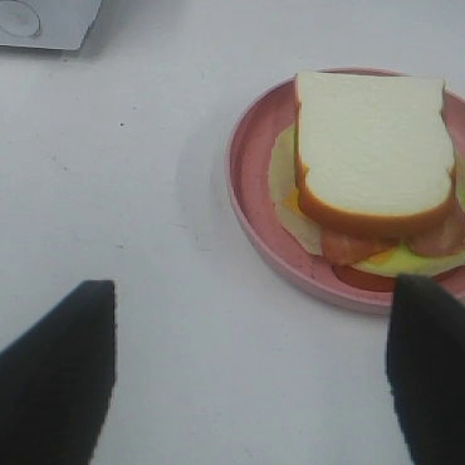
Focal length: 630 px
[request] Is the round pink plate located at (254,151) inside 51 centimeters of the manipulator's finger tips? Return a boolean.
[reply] true
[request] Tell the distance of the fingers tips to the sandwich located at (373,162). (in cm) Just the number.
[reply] 29.2
